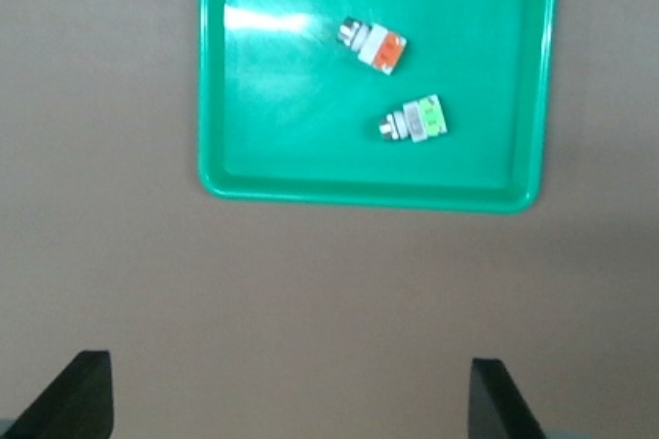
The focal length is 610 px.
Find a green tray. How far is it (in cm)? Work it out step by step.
Position in the image: (291, 108)
Edges: (199, 73), (547, 79)
Size in pixels = sqrt((547 - 199)**2 + (79 - 73)**2) = 348 px
Real size ~ 33.7 cm
Depth = focal length * real size / size in pixels = 610 * 33.7 / 348 = 59.1 cm
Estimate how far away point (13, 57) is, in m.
0.63
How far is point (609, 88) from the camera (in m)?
0.60
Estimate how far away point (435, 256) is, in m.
0.64
